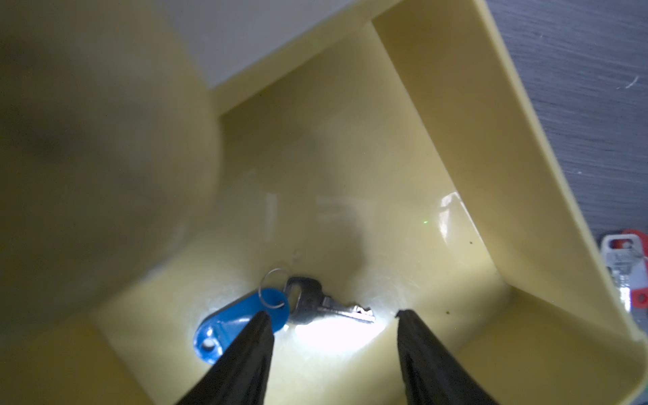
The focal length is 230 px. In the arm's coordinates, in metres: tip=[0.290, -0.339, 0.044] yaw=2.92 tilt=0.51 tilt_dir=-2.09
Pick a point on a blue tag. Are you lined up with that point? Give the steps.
Blue tag: pixel (219, 329)
Where the gripper would land: (323, 298)
Error right in the picture ~ -0.052 m
Error up in the picture ~ -0.012 m
Picture right, in the arm's axes = (cos(yaw), sin(yaw)) = (cos(2.92), sin(2.92)) = (-0.976, 0.220)
Picture up, in the arm's axes = (-sin(yaw), cos(yaw)) = (-0.220, -0.976)
Move = error right * picture right + error up * picture up = -0.052 * (-0.976, 0.220) + (-0.012) * (-0.220, -0.976) = (0.053, 0.000) m
Target = tip + move = (0.290, -0.339) + (0.053, 0.000) = (0.343, -0.339) m
Distance to move = sqrt(0.053**2 + 0.000**2) = 0.053 m
Lined up (within 0.02 m)? 0.053 >= 0.02, so no
